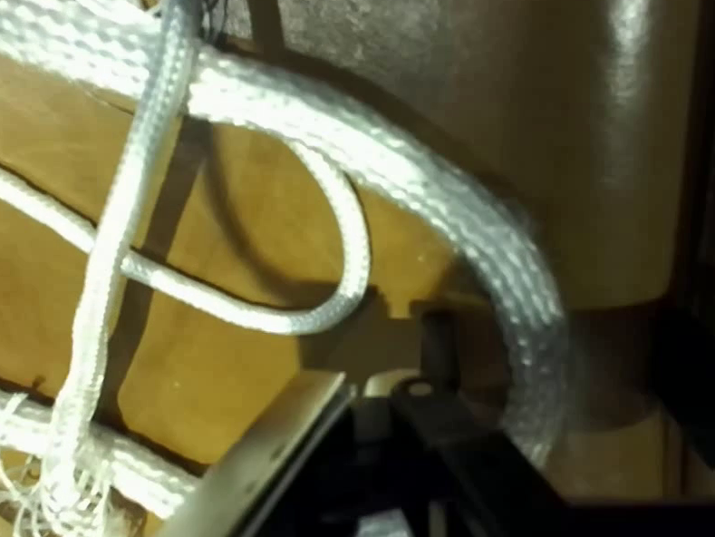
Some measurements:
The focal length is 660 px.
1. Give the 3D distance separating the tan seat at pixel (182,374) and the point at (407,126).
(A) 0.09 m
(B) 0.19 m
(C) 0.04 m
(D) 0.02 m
(A) 0.09 m
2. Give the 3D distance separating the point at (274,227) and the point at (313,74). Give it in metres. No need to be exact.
0.04 m.
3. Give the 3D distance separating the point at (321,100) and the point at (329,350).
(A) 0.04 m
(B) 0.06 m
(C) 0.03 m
(B) 0.06 m
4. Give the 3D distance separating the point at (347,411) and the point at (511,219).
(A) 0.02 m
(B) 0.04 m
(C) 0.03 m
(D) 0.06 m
(D) 0.06 m
